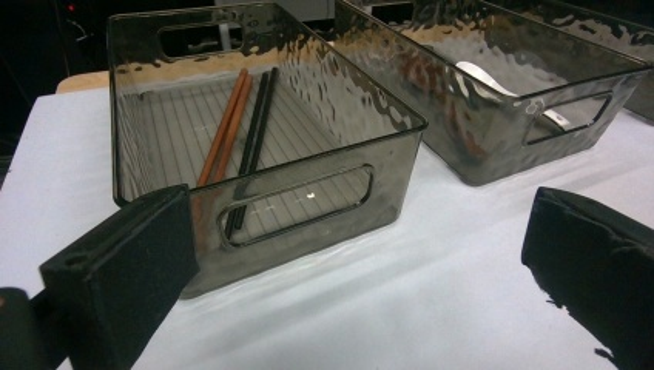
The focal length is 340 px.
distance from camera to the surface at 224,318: 17.8 cm
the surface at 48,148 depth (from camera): 28.0 cm
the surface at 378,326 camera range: 17.8 cm
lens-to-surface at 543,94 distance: 21.4 cm
